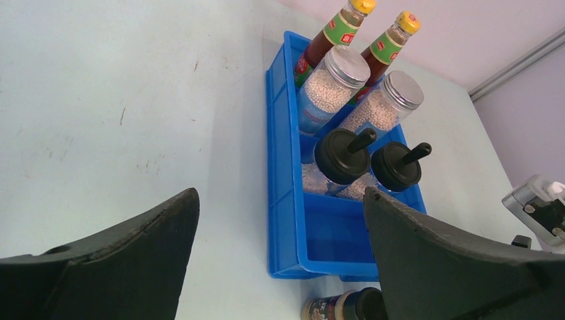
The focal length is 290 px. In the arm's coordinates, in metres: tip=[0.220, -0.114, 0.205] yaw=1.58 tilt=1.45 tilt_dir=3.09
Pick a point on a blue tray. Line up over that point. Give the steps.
Blue tray: pixel (318, 236)
Where the gripper would land: (198, 267)
Offset right in the image ≈ 0.150 m
Offset up in the image ≈ 0.053 m
Image right, in the arm's axes = (cos(yaw), sin(yaw)) = (cos(1.58), sin(1.58)) = (-0.009, 1.000)
Image up, in the arm's axes = (-sin(yaw), cos(yaw)) = (-1.000, -0.009)
Move = offset right × image right + offset up × image up = 0.150 × (-0.009, 1.000) + 0.053 × (-1.000, -0.009) = (-0.054, 0.150) m
Target = tip + move = (0.220, -0.114) + (-0.054, 0.150) = (0.166, 0.036) m
Length of the move = √((-0.054)² + 0.150²) = 0.159 m
Already lined up (within 0.02 m)? 0.159 ≥ 0.02, so no
